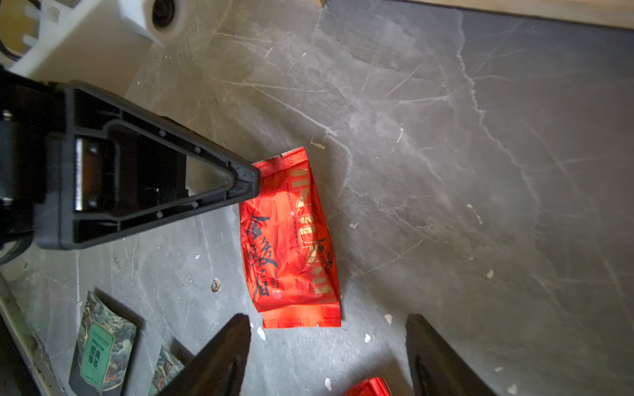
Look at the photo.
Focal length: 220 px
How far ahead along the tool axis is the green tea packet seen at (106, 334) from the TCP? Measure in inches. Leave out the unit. 2.5
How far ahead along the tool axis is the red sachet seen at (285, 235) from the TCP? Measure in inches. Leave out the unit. 1.9
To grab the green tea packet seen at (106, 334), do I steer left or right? left
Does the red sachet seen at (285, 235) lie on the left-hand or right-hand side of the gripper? left
